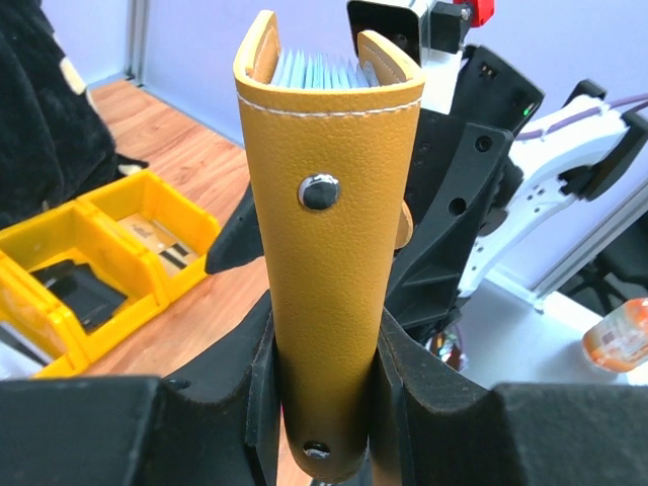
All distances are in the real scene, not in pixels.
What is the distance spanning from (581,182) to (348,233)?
1.732ft

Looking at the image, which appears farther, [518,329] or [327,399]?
[518,329]

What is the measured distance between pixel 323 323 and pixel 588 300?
2755 mm

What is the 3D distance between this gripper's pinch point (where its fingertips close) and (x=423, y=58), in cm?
15.3

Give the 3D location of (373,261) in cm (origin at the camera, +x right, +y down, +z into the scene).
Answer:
(0.9, 0.3, 7.9)

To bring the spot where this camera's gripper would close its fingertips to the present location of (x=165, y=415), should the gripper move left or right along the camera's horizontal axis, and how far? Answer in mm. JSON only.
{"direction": "left", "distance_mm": 18}

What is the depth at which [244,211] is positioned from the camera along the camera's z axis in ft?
0.73

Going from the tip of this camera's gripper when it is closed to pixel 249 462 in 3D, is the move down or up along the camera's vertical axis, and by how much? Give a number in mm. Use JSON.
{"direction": "down", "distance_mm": 20}

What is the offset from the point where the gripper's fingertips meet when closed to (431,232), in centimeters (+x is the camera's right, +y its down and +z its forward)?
(4.7, -2.5, 5.2)

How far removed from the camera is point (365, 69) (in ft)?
0.29

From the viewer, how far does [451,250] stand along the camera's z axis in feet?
0.73

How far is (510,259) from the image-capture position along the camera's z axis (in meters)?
0.91

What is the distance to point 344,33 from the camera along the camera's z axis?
0.79m

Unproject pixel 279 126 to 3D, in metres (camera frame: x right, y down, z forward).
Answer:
(-0.006, -0.017, 0.063)

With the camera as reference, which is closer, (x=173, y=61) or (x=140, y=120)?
(x=140, y=120)

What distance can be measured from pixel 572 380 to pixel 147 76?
108.9 centimetres

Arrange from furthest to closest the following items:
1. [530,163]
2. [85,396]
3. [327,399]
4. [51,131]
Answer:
[51,131], [530,163], [327,399], [85,396]

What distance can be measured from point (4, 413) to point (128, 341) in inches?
22.47

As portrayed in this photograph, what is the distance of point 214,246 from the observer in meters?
0.21

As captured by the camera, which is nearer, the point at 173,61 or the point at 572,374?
the point at 572,374

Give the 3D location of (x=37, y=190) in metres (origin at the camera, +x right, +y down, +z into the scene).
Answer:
(-0.338, -0.061, 0.519)

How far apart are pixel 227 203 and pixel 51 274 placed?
0.31m

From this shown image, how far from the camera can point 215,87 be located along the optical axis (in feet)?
3.13

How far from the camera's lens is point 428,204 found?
0.23m

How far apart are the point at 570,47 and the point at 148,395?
0.81 metres

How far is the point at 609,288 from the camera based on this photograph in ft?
7.57

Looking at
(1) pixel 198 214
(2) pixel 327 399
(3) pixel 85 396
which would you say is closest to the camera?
(3) pixel 85 396
